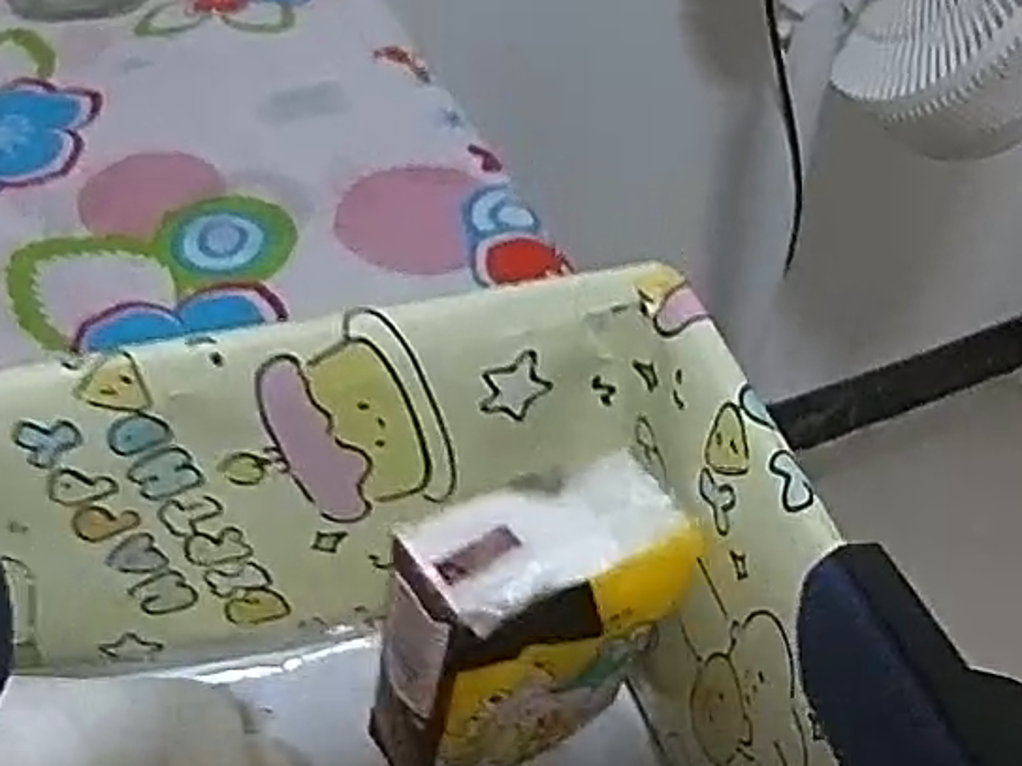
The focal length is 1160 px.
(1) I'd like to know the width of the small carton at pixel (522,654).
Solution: 0.057 meters
